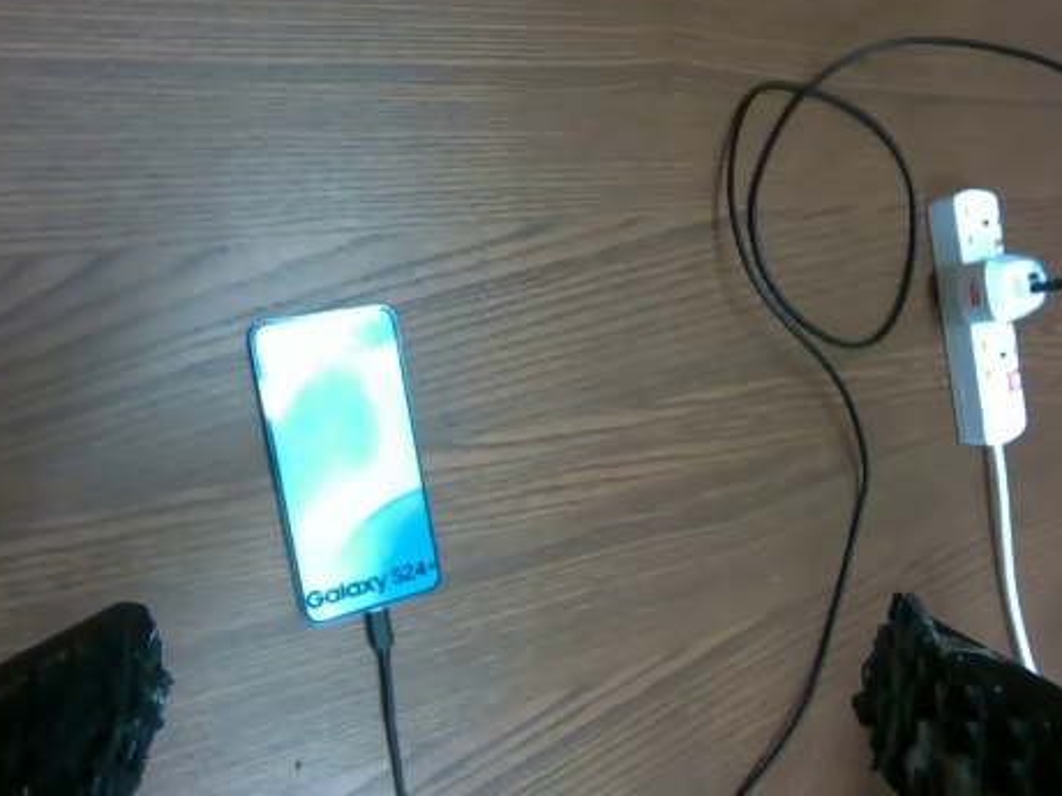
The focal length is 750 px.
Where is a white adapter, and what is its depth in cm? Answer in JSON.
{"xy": [984, 278], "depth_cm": 56.9}
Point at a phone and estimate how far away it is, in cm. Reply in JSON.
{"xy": [328, 356], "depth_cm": 39.0}
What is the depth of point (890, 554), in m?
0.59
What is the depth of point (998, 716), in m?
0.07
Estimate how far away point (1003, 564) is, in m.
0.64
